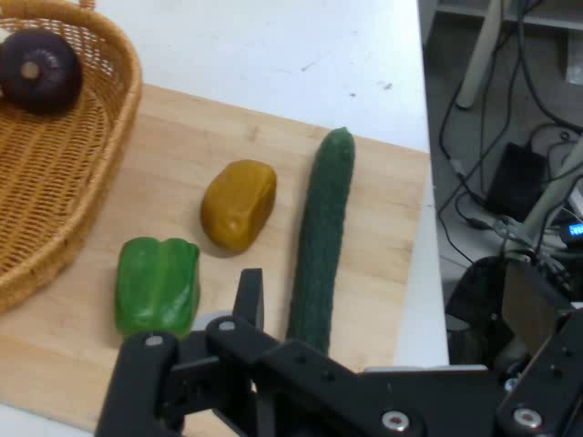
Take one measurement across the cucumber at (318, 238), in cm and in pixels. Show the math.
Real size ~ 3.8 cm
Opposite edges: (299, 236), (341, 242)
Apparent size = sqrt((341 - 299)**2 + (242 - 236)**2) = 42 px
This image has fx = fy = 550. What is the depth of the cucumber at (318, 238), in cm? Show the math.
Distance = focal length * real size / apparent size = 550 * 3.8 / 42 = 49.8 cm
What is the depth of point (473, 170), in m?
1.345
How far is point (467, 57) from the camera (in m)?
1.643
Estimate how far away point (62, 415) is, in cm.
41.6
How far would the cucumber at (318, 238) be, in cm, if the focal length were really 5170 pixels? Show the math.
Distance = focal length * real size / apparent size = 5170 * 3.8 / 42 = 467.8 cm
